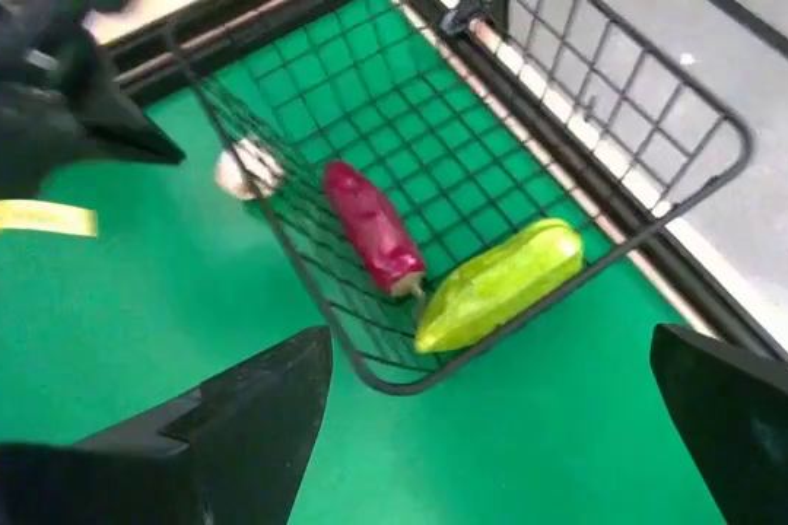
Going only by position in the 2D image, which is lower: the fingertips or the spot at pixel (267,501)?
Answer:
the spot at pixel (267,501)
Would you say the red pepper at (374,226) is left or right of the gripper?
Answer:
left
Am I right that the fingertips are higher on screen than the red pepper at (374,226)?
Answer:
no
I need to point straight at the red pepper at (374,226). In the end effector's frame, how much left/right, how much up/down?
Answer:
left 0.067 m, then down 0.037 m
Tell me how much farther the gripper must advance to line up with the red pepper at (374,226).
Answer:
0.223 m
